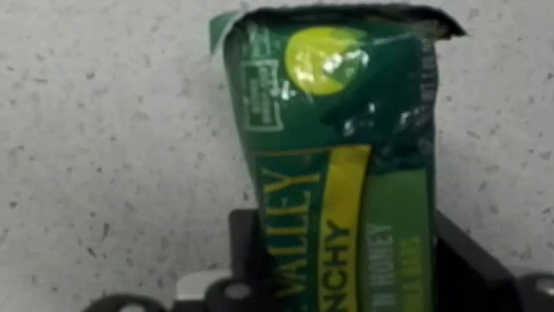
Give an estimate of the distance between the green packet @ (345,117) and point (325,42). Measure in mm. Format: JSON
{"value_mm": 14}
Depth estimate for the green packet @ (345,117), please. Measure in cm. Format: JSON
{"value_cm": 13.4}
